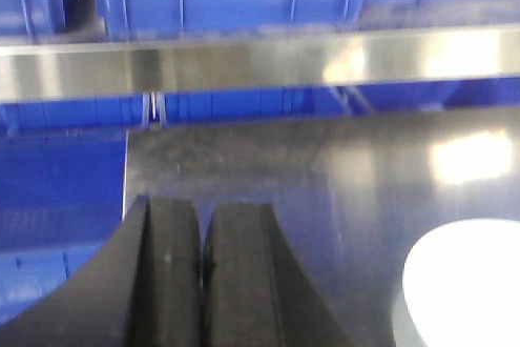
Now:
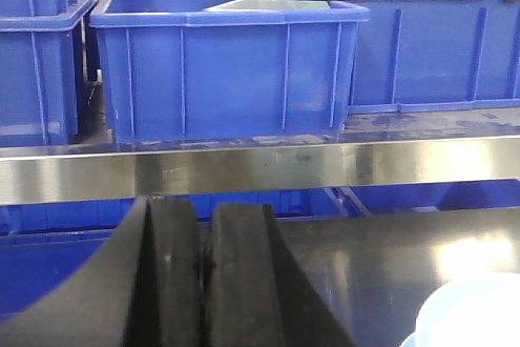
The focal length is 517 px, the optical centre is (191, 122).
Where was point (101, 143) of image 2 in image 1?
[92, 35]
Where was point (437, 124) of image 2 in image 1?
[460, 13]
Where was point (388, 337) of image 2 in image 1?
[397, 236]
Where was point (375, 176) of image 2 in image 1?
[386, 71]
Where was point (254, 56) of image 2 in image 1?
out of view
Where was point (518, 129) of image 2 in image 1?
out of view
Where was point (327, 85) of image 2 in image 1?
out of view
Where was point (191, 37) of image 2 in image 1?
out of view
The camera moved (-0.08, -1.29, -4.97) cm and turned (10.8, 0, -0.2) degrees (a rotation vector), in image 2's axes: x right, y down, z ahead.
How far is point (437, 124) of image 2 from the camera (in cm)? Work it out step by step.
Same point in image 1: (460, 13)
Lens distortion: small
With the camera's turn undone = (460, 13) rotated by (-10.8, 0, 0.2) degrees = (455, 113)
Shift in x = 455 - 437 = 18 px
Pixels from centre = 455 - 191 = 264 px
Depth = (focal length * move right - pixels from centre * move ahead) / shift = (517 * (-0.08) - 264 * (-4.97)) / 18 = (-41.36 - (-1312.08)) / 18 = 1270.72 / 18 = 70.6 cm
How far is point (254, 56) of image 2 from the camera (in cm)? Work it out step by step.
Same point in image 1: out of view, so can't triangulate
Depth by eye ~ 64.2 cm
